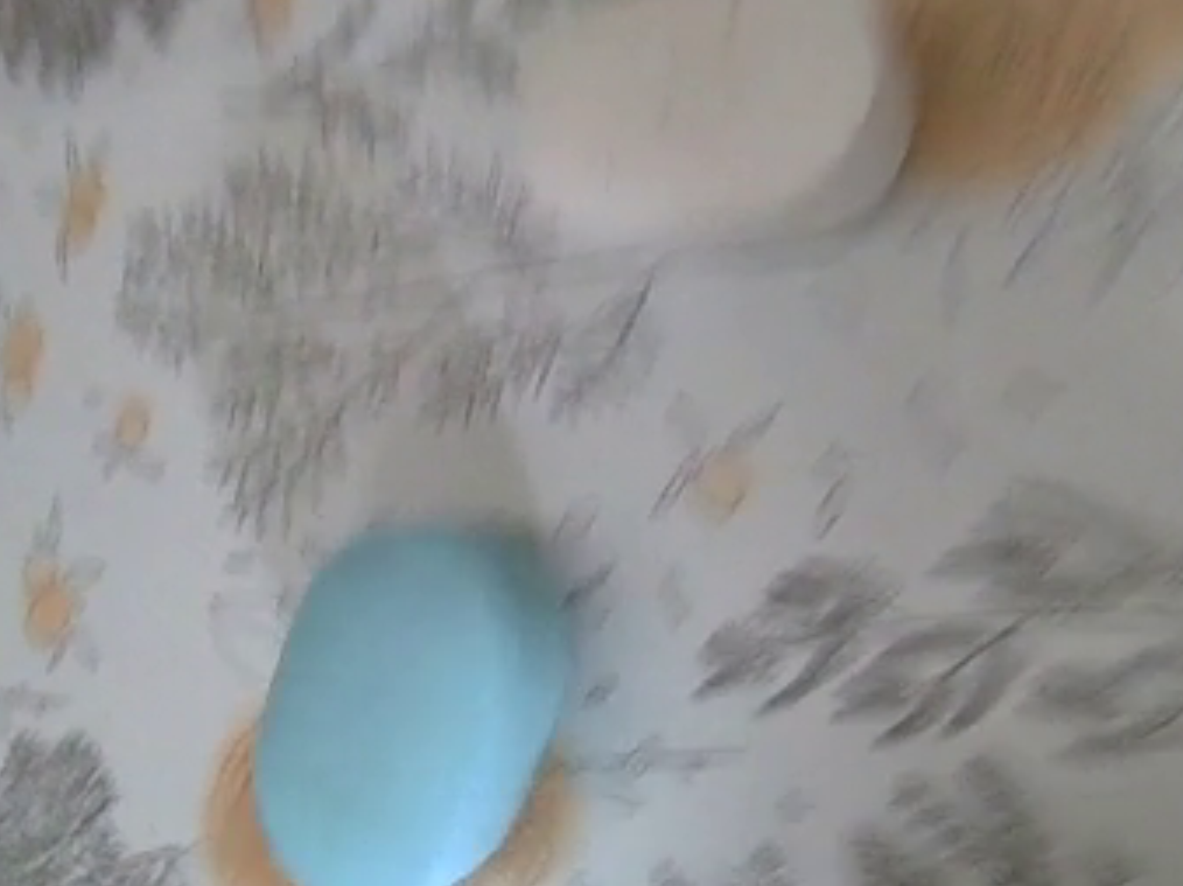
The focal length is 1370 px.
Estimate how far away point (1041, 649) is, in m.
0.185
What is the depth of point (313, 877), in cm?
20.2
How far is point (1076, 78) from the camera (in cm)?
19.8
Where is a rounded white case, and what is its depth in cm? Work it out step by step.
Pixel: (705, 96)
Edge pixels: (518, 125), (903, 72)
Span in the image = sqrt((903 - 518)^2 + (125 - 72)^2) = 389 px
Actual span: about 6.0 cm
Depth = focal length * actual span / span in the image = 1370 * 6.0 / 389 = 21.1 cm
